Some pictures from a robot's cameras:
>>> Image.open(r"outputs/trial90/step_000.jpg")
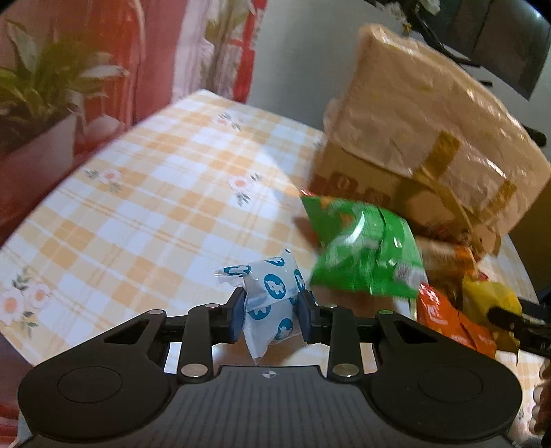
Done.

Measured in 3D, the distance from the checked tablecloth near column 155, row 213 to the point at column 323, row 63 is 1291 mm.
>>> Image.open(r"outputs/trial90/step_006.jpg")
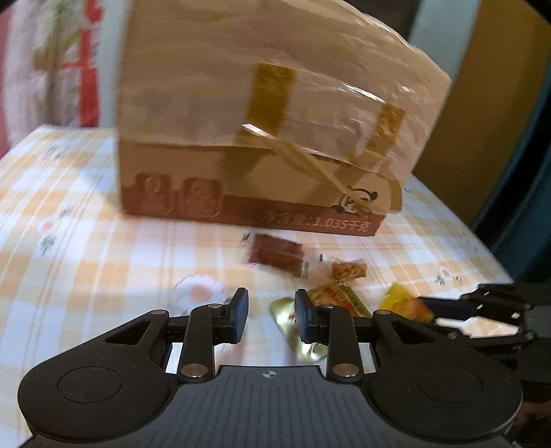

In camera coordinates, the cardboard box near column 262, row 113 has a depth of 176 mm.
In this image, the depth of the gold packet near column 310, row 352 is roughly 170 mm.
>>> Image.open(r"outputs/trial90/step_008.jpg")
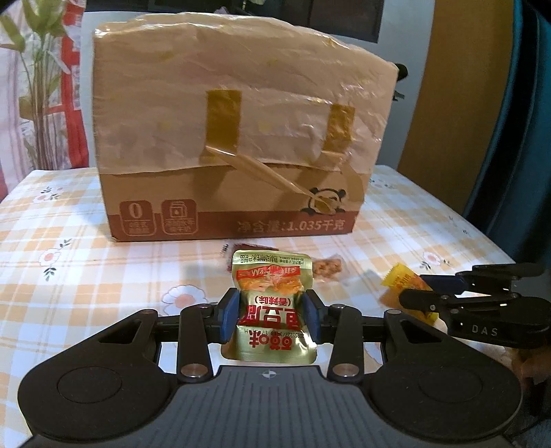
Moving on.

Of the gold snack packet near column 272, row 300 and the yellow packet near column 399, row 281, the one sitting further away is the yellow packet.
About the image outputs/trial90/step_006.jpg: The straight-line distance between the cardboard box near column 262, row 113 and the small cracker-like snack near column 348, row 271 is 155 mm.
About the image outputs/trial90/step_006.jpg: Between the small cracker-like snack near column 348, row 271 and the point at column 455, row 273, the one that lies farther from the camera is the point at column 455, row 273.
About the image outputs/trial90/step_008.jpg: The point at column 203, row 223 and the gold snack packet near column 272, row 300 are 140 mm apart.
